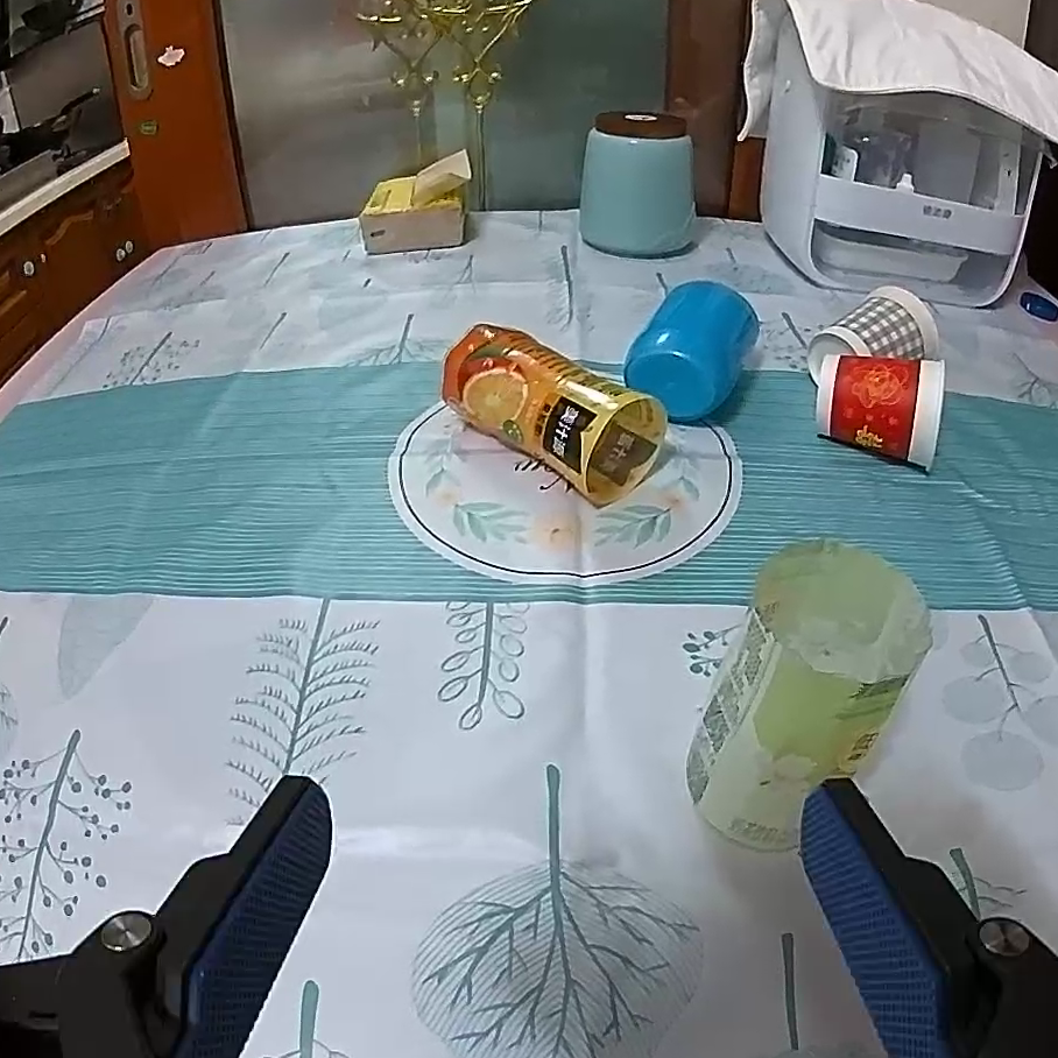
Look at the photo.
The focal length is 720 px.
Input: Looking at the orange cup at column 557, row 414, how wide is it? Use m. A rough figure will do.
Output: about 0.06m
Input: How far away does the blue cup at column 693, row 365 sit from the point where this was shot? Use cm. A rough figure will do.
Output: about 40cm
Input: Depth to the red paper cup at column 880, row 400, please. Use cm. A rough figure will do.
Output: about 38cm
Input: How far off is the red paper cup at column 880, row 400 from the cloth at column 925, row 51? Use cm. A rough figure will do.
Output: about 36cm
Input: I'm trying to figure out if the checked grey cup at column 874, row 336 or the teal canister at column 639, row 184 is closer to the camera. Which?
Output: the checked grey cup
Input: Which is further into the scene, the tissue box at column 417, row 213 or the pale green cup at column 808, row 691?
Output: the tissue box
